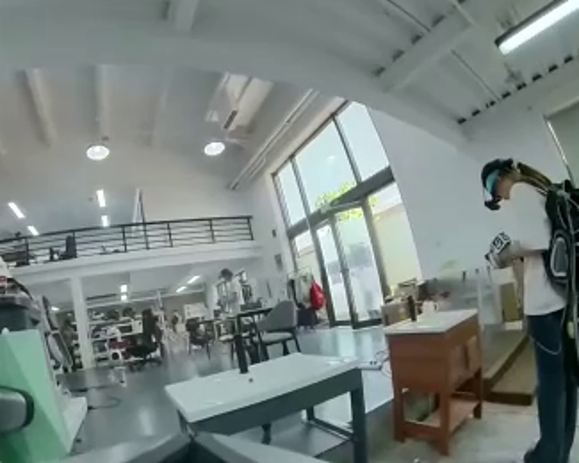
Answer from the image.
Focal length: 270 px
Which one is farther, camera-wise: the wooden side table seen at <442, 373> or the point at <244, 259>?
point at <244, 259>
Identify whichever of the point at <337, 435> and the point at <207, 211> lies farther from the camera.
point at <207, 211>
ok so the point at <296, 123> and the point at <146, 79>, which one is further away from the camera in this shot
point at <296, 123>
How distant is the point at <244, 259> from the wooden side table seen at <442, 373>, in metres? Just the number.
6.00
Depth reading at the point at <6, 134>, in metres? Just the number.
3.81
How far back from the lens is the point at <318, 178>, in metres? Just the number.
6.59
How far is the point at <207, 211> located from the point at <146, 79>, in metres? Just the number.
3.42
